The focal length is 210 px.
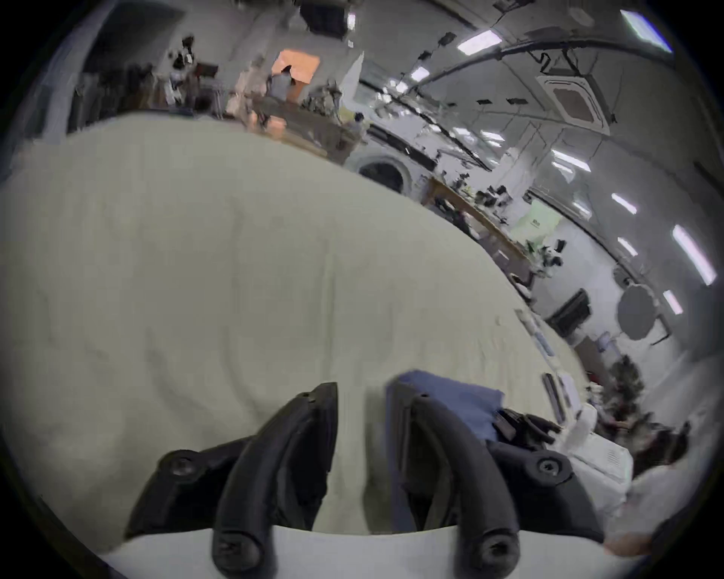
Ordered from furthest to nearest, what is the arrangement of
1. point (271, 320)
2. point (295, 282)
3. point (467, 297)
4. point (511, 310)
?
point (511, 310) → point (467, 297) → point (295, 282) → point (271, 320)

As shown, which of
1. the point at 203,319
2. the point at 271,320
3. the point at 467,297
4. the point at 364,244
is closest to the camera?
the point at 203,319

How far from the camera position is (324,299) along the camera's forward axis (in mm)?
240

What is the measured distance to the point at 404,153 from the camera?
1263mm

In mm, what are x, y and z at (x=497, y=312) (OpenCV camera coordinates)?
(386, 63, 534)

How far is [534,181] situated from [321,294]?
8.35 meters

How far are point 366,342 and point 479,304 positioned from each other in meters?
0.39

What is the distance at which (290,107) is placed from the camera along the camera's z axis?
3.412 ft

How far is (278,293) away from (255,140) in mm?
706

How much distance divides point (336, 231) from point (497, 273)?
91.3cm

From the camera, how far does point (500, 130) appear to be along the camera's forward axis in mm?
5135

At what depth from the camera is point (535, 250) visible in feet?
10.68

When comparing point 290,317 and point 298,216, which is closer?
point 290,317

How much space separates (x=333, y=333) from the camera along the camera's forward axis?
0.21m

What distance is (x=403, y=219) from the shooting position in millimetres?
646

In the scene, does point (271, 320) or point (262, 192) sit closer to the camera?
point (271, 320)

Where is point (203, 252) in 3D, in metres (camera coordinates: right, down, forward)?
(-0.170, -0.040, 0.186)

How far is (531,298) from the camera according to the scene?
3246 millimetres

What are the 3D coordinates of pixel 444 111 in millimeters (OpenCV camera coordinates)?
(3091, -6729, 5868)

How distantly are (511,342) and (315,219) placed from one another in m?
0.54

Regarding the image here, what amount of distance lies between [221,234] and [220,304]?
104mm

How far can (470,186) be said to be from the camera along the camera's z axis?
605.7 centimetres

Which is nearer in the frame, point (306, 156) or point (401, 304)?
point (401, 304)
